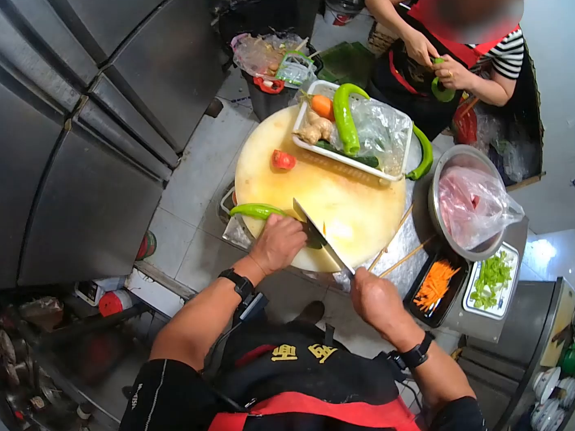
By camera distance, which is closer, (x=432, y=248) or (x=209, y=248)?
(x=432, y=248)

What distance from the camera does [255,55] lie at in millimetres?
963

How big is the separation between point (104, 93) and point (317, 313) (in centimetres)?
134.6

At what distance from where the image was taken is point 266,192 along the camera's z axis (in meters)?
0.56

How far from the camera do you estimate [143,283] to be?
113.1 centimetres

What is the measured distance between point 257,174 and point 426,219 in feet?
1.54

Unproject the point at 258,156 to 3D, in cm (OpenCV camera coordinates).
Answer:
(-6.6, -13.7, 56.5)

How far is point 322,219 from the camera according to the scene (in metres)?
0.56

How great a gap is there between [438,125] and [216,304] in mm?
1010

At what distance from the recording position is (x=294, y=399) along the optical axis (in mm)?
243

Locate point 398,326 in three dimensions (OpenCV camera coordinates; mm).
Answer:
(183, 184, 355)

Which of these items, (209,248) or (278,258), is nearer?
(278,258)

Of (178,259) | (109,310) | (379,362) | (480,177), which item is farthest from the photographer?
(178,259)

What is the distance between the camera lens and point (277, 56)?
101.7 centimetres

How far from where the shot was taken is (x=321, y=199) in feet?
1.86

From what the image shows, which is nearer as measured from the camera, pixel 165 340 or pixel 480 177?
pixel 165 340

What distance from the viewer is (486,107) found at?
1.55m

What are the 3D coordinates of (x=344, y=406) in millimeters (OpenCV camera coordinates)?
(74, 251, 251)

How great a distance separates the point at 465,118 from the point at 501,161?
1.555ft

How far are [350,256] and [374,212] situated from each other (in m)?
0.12

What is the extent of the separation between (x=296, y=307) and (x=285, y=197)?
0.86m

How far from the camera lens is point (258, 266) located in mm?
474

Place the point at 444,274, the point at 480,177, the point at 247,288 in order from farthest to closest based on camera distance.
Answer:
the point at 444,274 → the point at 480,177 → the point at 247,288
